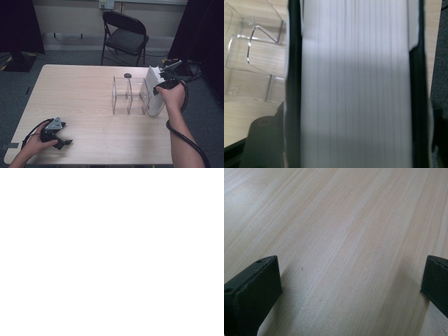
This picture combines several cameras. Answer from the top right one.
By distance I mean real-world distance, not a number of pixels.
Q: How distant is the point at [440, 96] from the point at [224, 102]?
A: 41.2in.
Q: What depth would a depth sensor at the camera report for the point at [224, 102]?
A: 10.1in.
Q: Based on this photo, what's the distance between the point at [431, 58] and the point at [257, 112]?
A: 12.2in.
